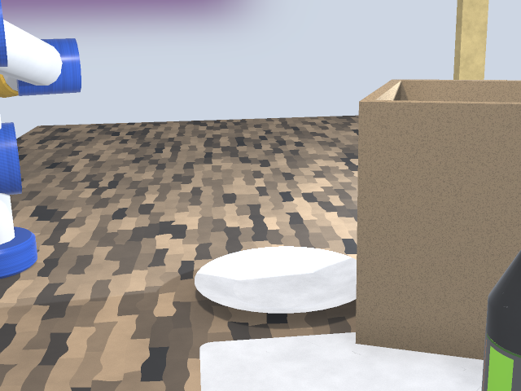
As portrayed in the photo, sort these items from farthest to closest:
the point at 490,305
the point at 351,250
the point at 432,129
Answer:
the point at 351,250
the point at 432,129
the point at 490,305

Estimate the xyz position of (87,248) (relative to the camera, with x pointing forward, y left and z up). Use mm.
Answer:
(892, 228, -70)

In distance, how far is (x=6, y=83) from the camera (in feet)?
3.583

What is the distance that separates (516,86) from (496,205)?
0.204 meters

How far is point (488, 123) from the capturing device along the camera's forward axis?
53.3 centimetres

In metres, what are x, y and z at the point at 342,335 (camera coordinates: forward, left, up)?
(0.634, -0.077, -0.131)

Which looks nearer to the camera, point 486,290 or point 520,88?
point 486,290

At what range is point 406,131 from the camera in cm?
55.5

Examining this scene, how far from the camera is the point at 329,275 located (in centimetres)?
76.5

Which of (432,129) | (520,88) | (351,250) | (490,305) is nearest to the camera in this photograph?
(490,305)

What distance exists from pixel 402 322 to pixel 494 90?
0.889ft

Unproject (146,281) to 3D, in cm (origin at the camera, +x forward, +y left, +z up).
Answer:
(77.7, 13.1, -9.8)

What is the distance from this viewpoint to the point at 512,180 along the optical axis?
0.538m

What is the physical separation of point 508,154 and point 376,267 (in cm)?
14.6

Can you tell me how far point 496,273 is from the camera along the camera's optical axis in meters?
0.561

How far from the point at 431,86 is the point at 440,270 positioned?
23.4cm

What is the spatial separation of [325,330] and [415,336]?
8.9 cm

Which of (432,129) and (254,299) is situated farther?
(254,299)

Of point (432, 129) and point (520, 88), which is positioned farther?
point (520, 88)

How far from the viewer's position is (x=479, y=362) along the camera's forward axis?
578 mm

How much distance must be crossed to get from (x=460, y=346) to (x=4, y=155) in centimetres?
53.3

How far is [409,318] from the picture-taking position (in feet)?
1.950

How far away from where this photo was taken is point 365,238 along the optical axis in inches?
23.18
